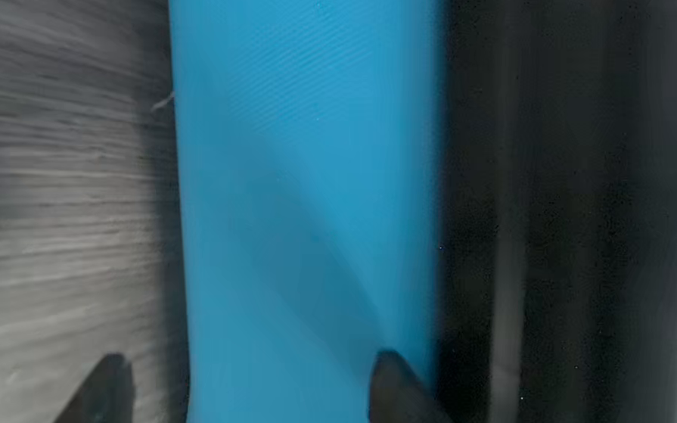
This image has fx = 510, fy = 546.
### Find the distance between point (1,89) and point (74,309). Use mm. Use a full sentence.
In the real scene, point (1,89) and point (74,309) are separated by 58 mm, point to point.

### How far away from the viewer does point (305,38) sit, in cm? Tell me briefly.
Looking through the camera, point (305,38) is about 9.2 cm away.

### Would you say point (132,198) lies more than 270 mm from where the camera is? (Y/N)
N

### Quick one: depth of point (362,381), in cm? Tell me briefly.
The range from the camera to point (362,381) is 11.1 cm.

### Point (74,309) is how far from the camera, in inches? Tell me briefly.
Point (74,309) is at a depth of 5.1 in.

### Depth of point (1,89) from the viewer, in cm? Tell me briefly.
Looking through the camera, point (1,89) is about 9.9 cm away.

